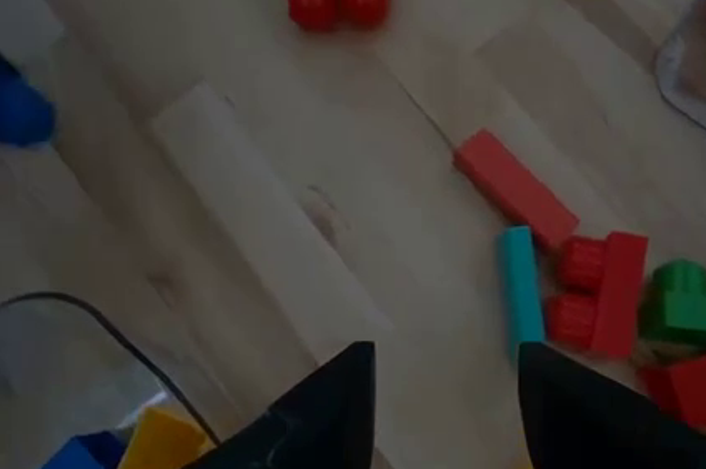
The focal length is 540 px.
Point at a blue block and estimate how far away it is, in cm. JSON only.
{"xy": [515, 241], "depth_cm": 28.3}
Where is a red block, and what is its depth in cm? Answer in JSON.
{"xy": [485, 160], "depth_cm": 30.2}
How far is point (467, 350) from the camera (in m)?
0.297
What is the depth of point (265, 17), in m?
0.331
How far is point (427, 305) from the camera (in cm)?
30.1
